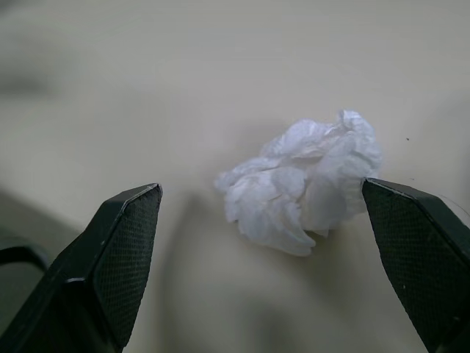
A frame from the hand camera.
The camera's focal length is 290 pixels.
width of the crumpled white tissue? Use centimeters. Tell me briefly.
About 3.8cm across.

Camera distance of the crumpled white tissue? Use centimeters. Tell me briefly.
Approximately 9.9cm.

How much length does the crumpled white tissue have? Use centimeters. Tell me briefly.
Roughly 5.7cm.

